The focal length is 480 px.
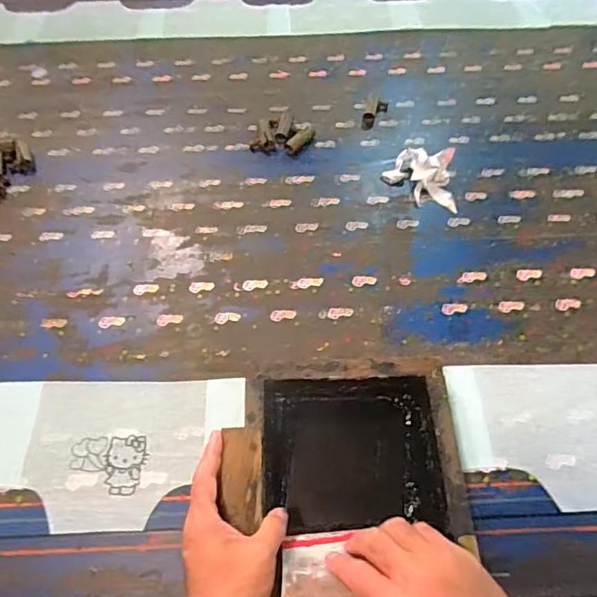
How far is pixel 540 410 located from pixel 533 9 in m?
0.981

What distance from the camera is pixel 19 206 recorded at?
771 millimetres

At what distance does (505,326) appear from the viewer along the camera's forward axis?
634mm

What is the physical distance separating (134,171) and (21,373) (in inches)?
14.99

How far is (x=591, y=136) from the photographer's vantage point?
33.00 inches

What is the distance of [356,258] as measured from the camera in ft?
2.291

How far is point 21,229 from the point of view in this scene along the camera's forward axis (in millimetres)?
743

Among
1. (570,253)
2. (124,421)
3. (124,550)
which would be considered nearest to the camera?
(124,550)

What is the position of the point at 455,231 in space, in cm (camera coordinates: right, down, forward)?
(23.4, -10.0, 72.4)

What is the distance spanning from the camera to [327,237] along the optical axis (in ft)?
2.364

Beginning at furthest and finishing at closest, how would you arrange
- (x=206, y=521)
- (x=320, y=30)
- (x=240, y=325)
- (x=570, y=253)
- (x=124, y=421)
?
(x=320, y=30) > (x=570, y=253) > (x=240, y=325) > (x=124, y=421) > (x=206, y=521)

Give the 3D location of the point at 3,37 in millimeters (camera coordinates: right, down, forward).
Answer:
(-639, -566, 1048)

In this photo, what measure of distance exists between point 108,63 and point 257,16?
335mm

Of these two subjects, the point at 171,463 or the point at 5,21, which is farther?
the point at 5,21

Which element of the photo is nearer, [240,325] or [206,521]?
[206,521]

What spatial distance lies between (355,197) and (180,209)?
0.904 feet

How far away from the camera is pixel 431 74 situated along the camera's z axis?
0.952 meters

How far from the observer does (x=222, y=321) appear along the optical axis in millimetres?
642

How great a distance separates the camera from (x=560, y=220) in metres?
0.737

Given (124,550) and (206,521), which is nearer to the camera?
(206,521)

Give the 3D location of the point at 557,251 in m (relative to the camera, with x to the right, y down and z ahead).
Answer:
(0.378, -0.068, 0.705)

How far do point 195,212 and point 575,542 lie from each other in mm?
647

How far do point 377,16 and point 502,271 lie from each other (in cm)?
70.9
